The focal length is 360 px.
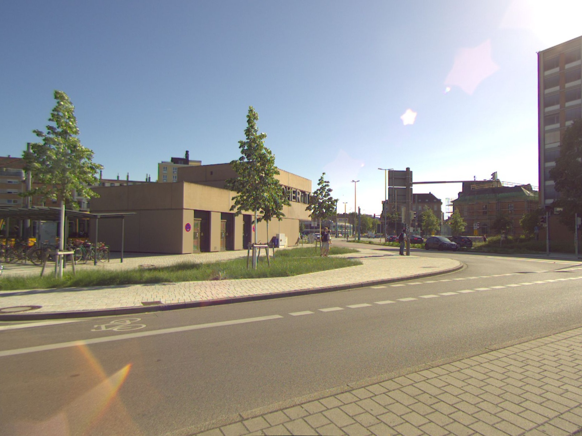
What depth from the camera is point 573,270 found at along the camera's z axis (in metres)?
13.2

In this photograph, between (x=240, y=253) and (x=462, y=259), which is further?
(x=240, y=253)

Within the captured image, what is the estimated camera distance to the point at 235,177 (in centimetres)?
1369

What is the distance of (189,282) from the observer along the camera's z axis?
10.2 meters

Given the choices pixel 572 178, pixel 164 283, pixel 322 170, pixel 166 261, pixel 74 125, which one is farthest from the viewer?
pixel 572 178

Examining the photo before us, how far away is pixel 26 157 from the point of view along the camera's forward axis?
11255 mm

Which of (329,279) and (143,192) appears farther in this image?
(143,192)

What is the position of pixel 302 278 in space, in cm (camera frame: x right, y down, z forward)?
(35, 174, 1078)

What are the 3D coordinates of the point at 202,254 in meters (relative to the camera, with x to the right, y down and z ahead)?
(-5.38, 2.13, 21.80)

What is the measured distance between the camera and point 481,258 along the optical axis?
2000 centimetres

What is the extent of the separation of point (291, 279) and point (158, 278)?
13.6ft

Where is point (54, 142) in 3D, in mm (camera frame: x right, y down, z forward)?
(-7484, -2282, 11456)

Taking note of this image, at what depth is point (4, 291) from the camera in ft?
28.8

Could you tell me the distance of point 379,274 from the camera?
11.4m

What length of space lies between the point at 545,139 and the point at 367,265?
76660mm

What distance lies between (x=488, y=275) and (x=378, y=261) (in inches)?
251

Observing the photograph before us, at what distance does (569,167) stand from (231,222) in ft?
141

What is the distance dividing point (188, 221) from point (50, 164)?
1308 cm

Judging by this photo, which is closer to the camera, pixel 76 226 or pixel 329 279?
pixel 329 279

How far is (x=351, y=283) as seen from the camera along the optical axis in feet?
32.7

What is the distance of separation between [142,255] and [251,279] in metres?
12.8

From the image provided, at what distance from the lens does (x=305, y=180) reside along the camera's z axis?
4180cm

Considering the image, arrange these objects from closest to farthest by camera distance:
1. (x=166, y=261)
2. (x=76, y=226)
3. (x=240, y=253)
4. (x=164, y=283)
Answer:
(x=164, y=283) < (x=166, y=261) < (x=240, y=253) < (x=76, y=226)
